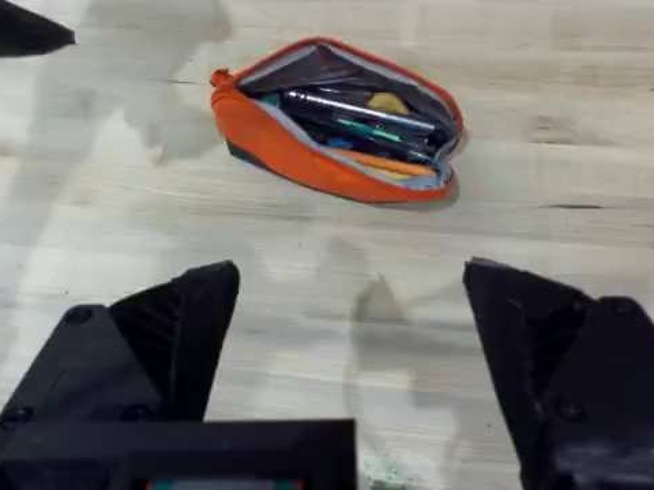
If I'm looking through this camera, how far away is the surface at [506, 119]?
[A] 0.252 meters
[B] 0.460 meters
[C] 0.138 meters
[B]

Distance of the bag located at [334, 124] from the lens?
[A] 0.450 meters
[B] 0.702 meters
[A]

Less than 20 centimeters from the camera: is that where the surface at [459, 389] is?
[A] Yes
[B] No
[B]

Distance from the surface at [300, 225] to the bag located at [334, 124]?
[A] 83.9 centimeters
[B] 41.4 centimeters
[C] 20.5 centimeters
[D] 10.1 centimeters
[D]

